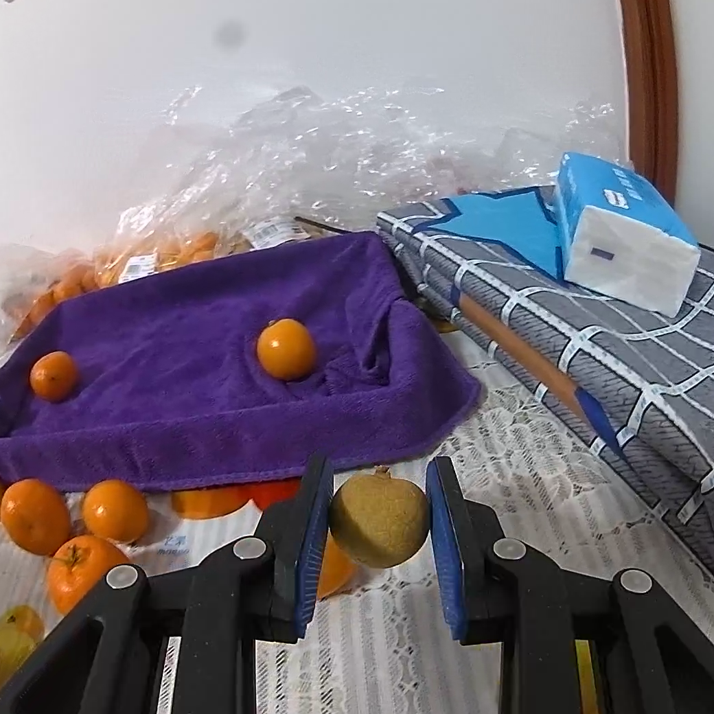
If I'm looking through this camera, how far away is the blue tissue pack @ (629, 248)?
The depth is 8.6 inches.

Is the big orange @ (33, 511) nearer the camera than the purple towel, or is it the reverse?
The nearer one is the big orange.

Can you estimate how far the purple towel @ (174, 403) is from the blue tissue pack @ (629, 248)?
Straight line: 11.5 inches.

